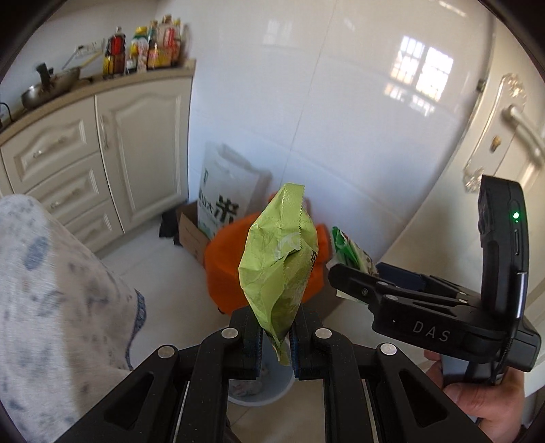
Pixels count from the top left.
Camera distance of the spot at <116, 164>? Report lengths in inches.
Approx. 25.4 inches
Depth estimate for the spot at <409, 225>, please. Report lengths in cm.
Approx. 36.7 centimeters
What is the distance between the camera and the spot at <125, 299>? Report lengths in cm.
Approx. 25.6 centimeters
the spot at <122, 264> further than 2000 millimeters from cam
No
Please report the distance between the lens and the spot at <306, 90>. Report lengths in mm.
Approx. 463 millimeters
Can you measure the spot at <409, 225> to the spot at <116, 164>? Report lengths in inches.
Approx. 38.6 inches
